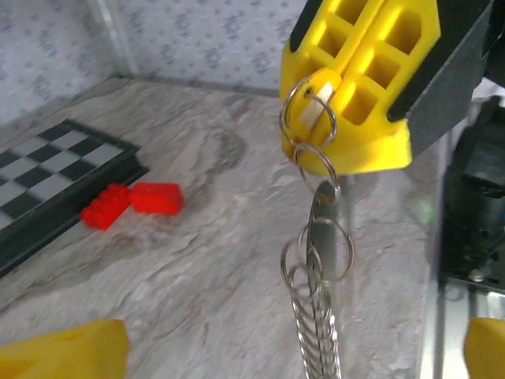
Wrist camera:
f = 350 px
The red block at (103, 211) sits 438 millimetres from the camera.
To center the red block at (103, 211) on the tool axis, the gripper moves 239 millimetres to the left and 121 millimetres down.
